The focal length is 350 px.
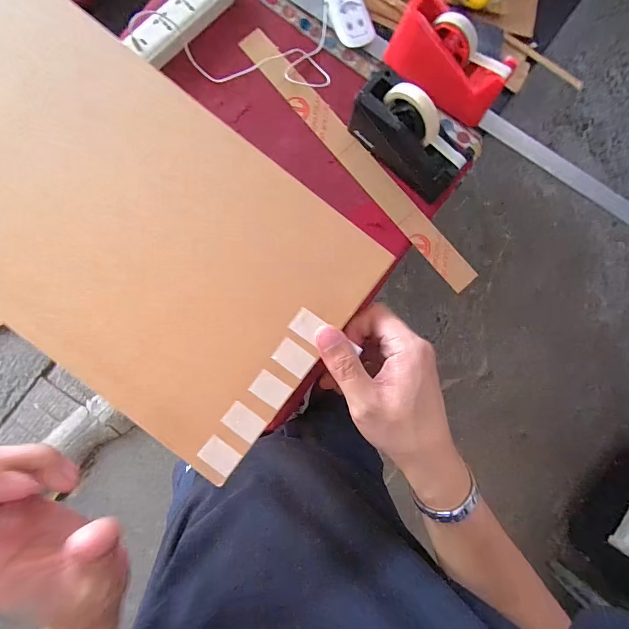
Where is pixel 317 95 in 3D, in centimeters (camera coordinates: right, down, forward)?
(0.5, -38.6, 62.4)

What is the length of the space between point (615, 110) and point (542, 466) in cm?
155.1

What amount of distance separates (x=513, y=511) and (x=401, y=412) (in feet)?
5.521

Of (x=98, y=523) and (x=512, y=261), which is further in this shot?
(x=512, y=261)

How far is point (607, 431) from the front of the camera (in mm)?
1412

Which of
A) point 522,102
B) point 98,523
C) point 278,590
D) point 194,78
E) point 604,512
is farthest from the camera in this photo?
point 522,102

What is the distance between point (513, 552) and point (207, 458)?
0.248m

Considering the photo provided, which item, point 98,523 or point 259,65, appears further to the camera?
point 259,65

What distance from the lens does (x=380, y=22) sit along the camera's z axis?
24.68 inches

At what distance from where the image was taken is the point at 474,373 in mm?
1402

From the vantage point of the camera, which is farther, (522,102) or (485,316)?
(522,102)

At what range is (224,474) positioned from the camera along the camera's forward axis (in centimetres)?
24.4

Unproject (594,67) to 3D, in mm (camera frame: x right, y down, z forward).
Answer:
(1168, -1029, 1481)

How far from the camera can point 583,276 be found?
1.593 meters

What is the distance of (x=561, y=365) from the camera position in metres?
1.499

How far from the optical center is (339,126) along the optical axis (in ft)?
2.046

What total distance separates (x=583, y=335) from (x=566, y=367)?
5.93 inches

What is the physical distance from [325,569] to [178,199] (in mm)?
316

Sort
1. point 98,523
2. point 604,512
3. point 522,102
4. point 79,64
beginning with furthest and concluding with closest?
point 522,102, point 604,512, point 79,64, point 98,523

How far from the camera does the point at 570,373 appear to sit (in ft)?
4.906

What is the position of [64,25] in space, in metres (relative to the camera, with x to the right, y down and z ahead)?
(-0.180, -0.208, 0.255)

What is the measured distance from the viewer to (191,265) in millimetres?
260

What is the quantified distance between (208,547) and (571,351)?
1.628m
